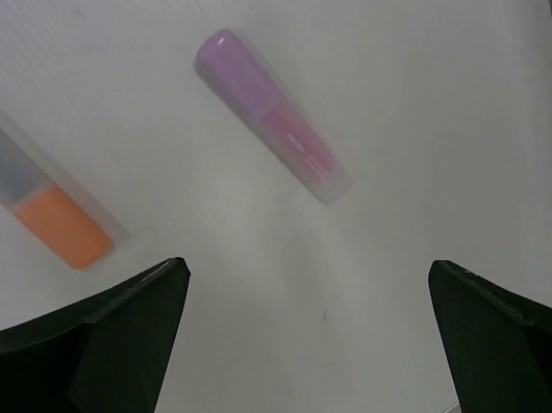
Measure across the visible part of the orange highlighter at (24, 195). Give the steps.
Actual span ≈ 2.3 cm
Edge pixels: (10, 210), (46, 174)
Span in pixels = sqrt((46 - 10)^2 + (210 - 174)^2) = 51 px
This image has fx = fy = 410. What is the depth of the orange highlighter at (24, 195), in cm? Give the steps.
Distance = focal length * actual span / span in pixels = 410 * 2.3 / 51 = 18.5 cm
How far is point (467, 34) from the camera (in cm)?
26.4
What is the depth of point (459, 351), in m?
0.116
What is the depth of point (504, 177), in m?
0.318
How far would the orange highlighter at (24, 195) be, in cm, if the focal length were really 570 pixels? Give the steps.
Distance = focal length * actual span / span in pixels = 570 * 2.3 / 51 = 25.7 cm
